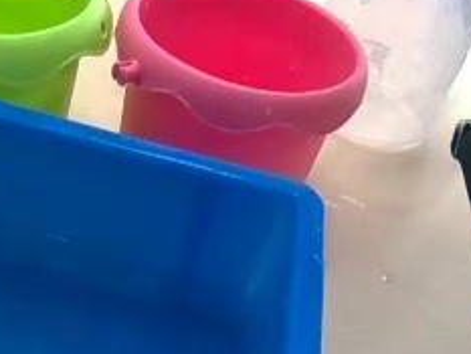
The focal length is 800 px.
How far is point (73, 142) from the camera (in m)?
0.28
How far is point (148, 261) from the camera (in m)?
0.31
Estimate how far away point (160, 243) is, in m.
0.30
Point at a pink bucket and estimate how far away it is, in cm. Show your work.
Position in the image: (271, 100)
Edges: (118, 38), (361, 102)
Size in pixels = √((361 - 118)² + (102 - 38)²) = 251 px
Physical size ≈ 10.4 cm
Depth = focal length × physical size / size in pixels = 800 × 10.4 / 251 = 33.1 cm
